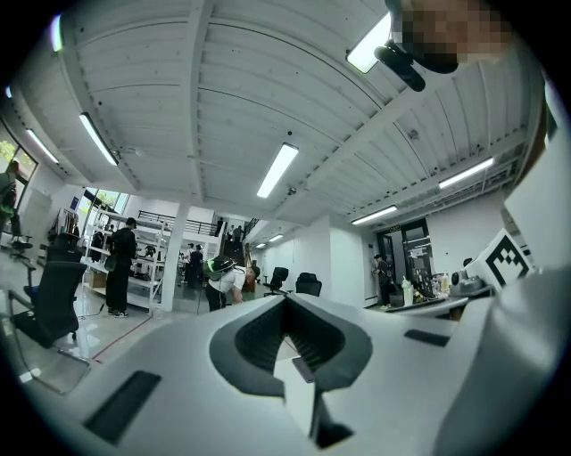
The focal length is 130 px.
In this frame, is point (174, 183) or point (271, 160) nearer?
point (271, 160)

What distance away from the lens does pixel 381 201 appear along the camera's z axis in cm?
313.6

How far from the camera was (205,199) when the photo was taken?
3.251m

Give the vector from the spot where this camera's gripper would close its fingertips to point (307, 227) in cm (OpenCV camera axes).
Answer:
(79.7, -11.2, 449.2)

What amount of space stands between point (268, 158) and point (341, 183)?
163.5cm

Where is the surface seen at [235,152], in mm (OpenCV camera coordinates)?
(-816, -1282, 2002)

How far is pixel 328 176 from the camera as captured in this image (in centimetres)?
252.3

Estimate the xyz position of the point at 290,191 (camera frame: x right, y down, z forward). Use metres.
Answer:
(0.116, -0.697, 2.391)

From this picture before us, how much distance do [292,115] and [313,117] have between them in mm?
275

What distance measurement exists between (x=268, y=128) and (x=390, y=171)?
2389mm

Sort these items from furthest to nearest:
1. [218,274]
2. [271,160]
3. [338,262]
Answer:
[338,262]
[271,160]
[218,274]

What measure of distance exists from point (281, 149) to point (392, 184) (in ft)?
8.832

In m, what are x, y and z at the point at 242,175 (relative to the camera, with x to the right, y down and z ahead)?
(-0.853, -1.094, 2.582)

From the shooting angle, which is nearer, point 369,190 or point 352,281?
point 369,190

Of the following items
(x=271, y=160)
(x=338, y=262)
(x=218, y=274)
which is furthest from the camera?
(x=338, y=262)

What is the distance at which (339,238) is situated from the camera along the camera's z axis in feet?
12.567

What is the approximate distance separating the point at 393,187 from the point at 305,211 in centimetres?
243.0

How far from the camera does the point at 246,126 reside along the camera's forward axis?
1.559 meters

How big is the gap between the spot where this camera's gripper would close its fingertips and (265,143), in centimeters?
223.5

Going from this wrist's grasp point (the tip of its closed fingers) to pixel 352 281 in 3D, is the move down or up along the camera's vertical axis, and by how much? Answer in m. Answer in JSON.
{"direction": "down", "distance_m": 1.561}

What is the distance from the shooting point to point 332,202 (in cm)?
348.1

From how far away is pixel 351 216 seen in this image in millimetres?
4099

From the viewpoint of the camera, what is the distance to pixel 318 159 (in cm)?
212.3

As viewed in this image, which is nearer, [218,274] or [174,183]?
[218,274]

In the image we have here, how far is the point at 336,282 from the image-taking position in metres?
3.426

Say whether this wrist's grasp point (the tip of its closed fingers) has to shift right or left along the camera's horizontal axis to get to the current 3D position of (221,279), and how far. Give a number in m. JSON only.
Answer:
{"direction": "left", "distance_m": 0.875}

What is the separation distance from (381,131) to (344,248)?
3226mm
